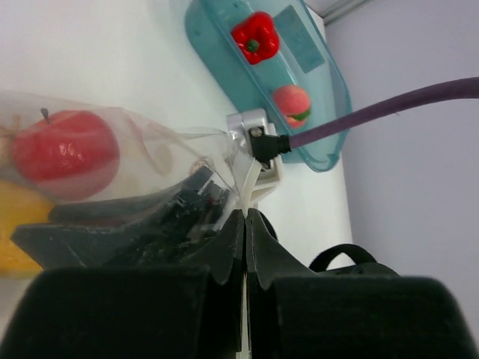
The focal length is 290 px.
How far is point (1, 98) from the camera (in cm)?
26.2
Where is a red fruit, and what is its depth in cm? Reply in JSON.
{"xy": [67, 153], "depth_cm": 24.3}
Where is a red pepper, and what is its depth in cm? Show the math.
Location: (255, 35)
Endpoints: (246, 18), (271, 57)
Span in the image = √((271 - 246)² + (57 - 18)²) = 46 px
Real span ≈ 6.9 cm
Depth = focal length · real span / span in the image = 290 · 6.9 / 46 = 43.5 cm
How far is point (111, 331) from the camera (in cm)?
3.0
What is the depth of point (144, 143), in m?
0.33
